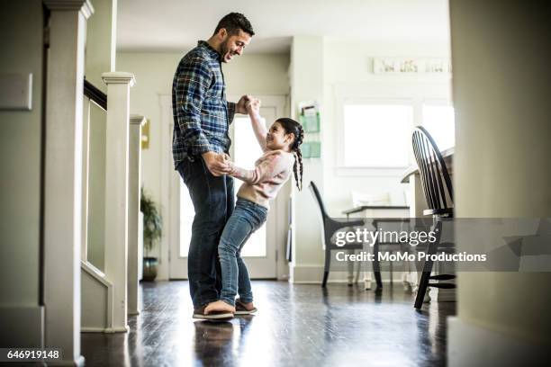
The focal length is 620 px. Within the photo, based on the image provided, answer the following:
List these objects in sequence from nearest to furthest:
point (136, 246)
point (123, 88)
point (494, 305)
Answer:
point (494, 305), point (123, 88), point (136, 246)

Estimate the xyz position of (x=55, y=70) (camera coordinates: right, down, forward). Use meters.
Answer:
(-0.56, -0.29, 1.58)

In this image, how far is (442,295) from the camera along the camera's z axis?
141 inches

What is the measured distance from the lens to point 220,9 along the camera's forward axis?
5383 mm

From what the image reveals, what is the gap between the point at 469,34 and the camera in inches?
59.6

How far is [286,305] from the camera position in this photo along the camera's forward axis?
3434 millimetres

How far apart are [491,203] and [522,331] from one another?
300 millimetres

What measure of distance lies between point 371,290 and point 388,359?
3083 mm

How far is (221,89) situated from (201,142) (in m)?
0.34

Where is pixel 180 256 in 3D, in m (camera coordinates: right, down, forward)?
(-1.00, 0.77, 6.52)

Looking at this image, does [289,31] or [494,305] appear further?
[289,31]

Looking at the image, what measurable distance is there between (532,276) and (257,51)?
5.54m

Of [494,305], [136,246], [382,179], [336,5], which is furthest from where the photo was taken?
[382,179]

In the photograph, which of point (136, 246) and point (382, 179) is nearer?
point (136, 246)

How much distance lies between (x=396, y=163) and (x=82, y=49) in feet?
16.8

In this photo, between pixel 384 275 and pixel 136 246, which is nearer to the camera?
pixel 136 246

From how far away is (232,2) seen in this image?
522 centimetres

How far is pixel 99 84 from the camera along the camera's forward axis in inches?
119

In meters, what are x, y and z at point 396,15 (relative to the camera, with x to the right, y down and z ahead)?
(1.09, -1.51, 5.57)

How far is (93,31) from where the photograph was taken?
3092 mm

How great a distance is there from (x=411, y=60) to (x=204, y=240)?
4.42 meters

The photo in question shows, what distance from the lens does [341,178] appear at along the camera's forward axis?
6.33 metres

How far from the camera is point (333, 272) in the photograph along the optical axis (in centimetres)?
609
